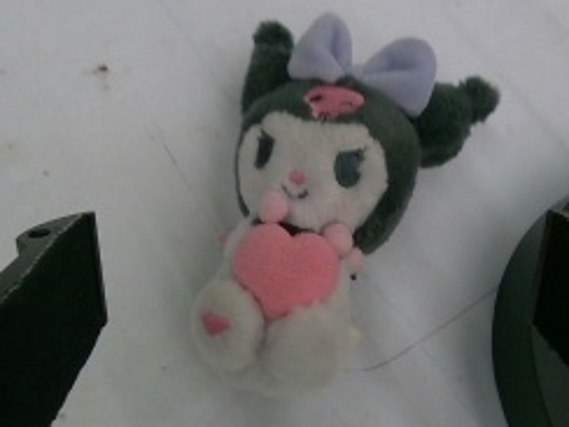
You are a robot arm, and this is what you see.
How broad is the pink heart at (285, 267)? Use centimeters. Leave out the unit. 2.8
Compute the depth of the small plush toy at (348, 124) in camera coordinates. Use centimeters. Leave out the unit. 15.3
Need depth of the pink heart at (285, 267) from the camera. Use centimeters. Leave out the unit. 13.8
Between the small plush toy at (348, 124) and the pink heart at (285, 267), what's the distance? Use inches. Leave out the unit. 1.9
